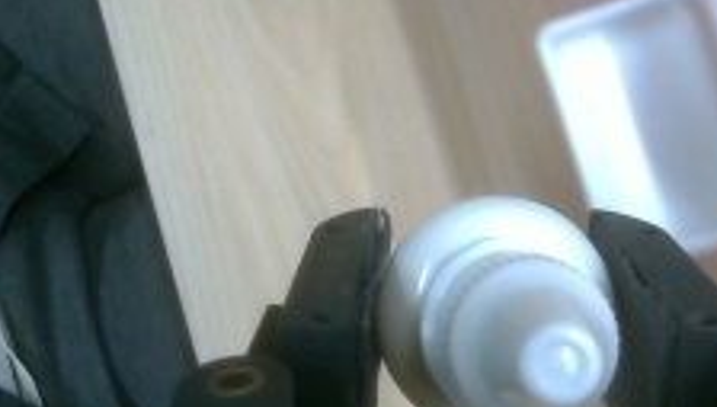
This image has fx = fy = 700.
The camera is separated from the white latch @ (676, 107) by 11.6 cm.
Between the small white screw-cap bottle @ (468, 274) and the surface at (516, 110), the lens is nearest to the small white screw-cap bottle @ (468, 274).
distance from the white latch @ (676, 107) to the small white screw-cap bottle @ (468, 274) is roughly 6.2 cm
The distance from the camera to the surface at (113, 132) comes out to 37.1 cm.
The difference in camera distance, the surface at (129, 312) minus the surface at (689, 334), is 28.9 cm.
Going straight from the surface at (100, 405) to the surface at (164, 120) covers 17.4 cm.
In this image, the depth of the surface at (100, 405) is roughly 34.5 cm.
